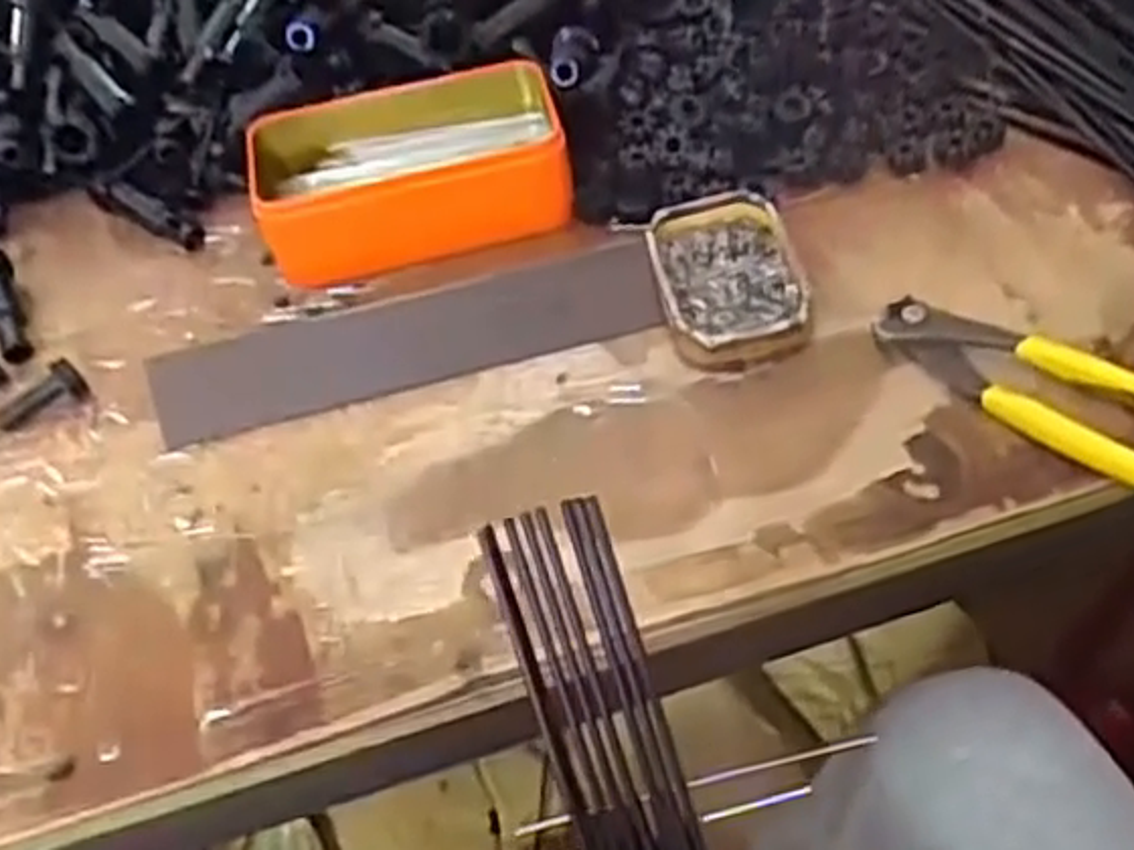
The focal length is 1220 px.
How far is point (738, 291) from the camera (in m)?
0.528
